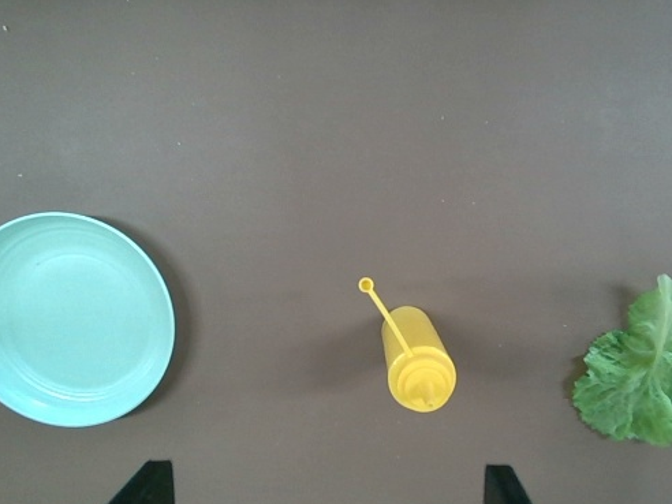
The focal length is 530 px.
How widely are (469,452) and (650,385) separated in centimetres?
18.4

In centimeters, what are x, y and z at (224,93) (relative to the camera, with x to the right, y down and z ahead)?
(-9.8, -14.0, 48.5)

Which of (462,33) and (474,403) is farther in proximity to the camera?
(474,403)

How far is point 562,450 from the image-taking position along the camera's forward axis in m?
0.503

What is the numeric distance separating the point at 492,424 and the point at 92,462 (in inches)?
15.72

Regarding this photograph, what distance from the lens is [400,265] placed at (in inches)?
19.34

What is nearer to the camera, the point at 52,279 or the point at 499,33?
the point at 499,33

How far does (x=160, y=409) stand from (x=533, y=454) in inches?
14.63

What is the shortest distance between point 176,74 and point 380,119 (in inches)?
7.26

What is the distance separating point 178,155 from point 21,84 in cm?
15.0

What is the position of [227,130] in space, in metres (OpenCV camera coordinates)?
(-0.097, -0.108, 0.488)

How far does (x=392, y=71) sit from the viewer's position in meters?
0.475

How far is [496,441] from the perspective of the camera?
0.505m

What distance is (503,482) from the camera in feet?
0.418

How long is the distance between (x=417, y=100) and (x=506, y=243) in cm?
15.4

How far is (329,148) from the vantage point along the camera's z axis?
484 millimetres

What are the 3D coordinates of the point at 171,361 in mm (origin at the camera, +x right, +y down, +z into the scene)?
(-157, 105, 512)

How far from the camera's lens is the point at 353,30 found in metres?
0.474

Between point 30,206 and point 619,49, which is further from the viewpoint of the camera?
point 30,206

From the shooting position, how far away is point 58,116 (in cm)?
49.5

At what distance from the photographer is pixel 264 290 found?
1.643 ft
